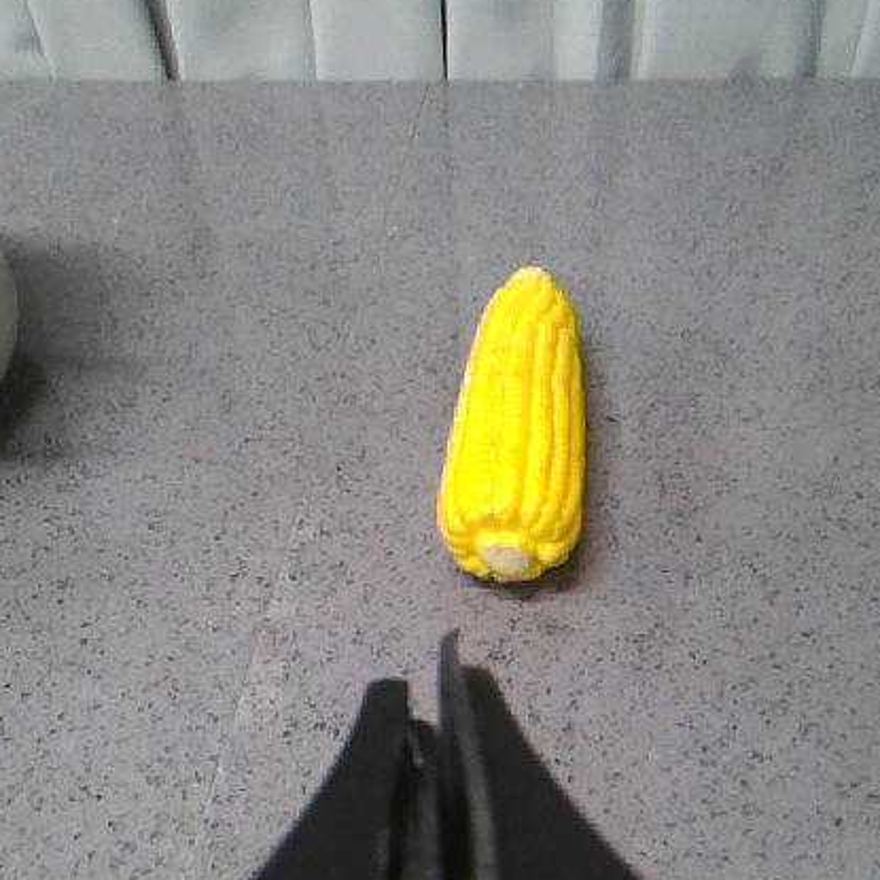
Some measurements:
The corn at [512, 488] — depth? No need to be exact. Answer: 0.35 m
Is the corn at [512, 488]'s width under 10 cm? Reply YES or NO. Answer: YES
